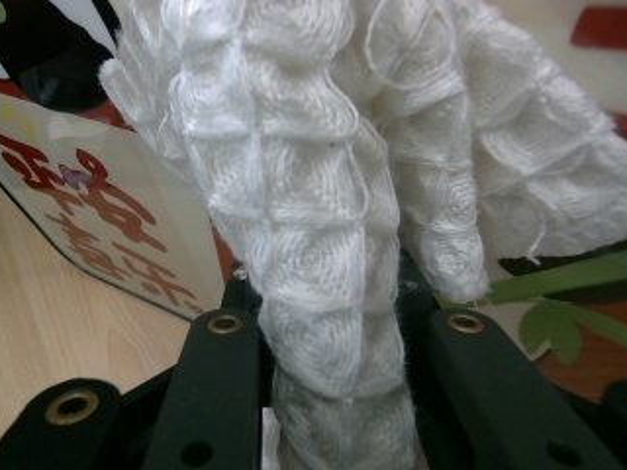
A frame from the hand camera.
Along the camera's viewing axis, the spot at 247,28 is 2.3 in out.
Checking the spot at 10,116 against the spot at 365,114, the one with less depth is the spot at 365,114.
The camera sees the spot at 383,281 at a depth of 2.6 in.
